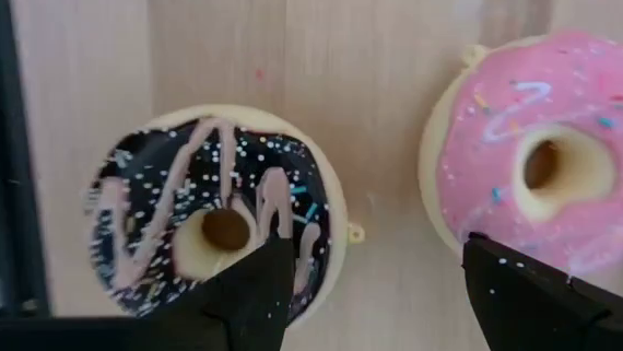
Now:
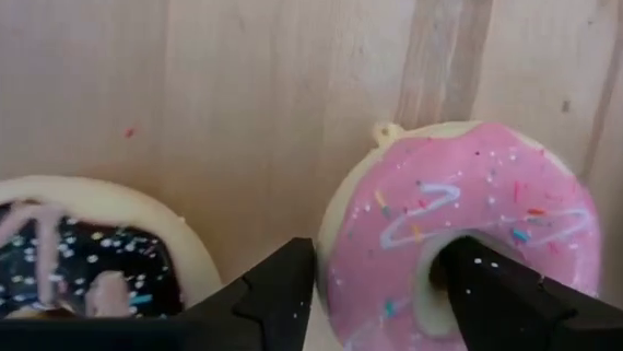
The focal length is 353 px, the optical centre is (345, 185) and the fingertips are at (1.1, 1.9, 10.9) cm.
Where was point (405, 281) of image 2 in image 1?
[507, 170]
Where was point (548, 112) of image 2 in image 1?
[620, 24]
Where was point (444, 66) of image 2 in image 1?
out of view
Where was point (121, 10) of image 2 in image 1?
out of view
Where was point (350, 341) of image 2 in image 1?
[461, 229]
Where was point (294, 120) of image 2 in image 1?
[393, 53]
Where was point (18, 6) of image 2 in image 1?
out of view
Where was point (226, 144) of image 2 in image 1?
[337, 79]
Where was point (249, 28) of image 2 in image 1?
out of view
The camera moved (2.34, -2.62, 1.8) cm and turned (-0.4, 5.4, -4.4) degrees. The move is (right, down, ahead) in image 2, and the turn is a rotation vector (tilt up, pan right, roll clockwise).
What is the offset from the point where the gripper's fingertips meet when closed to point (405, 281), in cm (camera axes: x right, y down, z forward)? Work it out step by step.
Same point in image 1: (507, 170)
Lens distortion: small
Corrected for the turn = (507, 170) rotated by (0.4, -5.4, 4.4) degrees = (469, 179)
Shift in y = 179 - 281 = -102 px
Pixels from centre = 179 - 185 = -6 px
Depth = (focal length · move down - pixels from centre · move ahead) / shift = (353 · (-2.62) - (-6) · 1.8) / (-102) = (-924.86 - (-10.8)) / (-102) = -914.06 / (-102) = 9.0 cm
Right of the camera = (x - centre x) · depth / focal length = (405 - 345) · 9.0 / 353 = 1.5 cm
Down from the camera = (y - centre y) · depth / focal length = (281 - 185) · 9.0 / 353 = 2.4 cm
From the fingertips = (right, down, depth) - fingertips = (1.5, 2.4, 9.0) - (1.1, 1.9, 10.9) = (0.4, 0.5, -1.9) cm
Would closing now pinch that exact spot? yes
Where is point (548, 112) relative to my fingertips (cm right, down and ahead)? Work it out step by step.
Same point in image 1: (620, 24)
Lens distortion: small
Corrected for the turn = (620, 24) rotated by (0.4, -5.4, 4.4) degrees = (581, 51)
Shift in y = 51 - 112 = -61 px
Pixels from centre = 51 - 185 = -134 px
Depth = (focal length · move down - pixels from centre · move ahead) / shift = (353 · (-2.62) - (-134) · 1.8) / (-61) = (-924.86 - (-241.2)) / (-61) = -683.66 / (-61) = 11.2 cm
Right of the camera = (x - centre x) · depth / focal length = (548 - 345) · 11.2 / 353 = 6.4 cm
Down from the camera = (y - centre y) · depth / focal length = (112 - 185) · 11.2 / 353 = -2.3 cm
From the fingertips = (right, down, depth) - fingertips = (6.4, -2.3, 11.2) - (1.1, 1.9, 10.9) = (5.3, -4.2, 0.3) cm
Would closing now pinch that exact spot? no
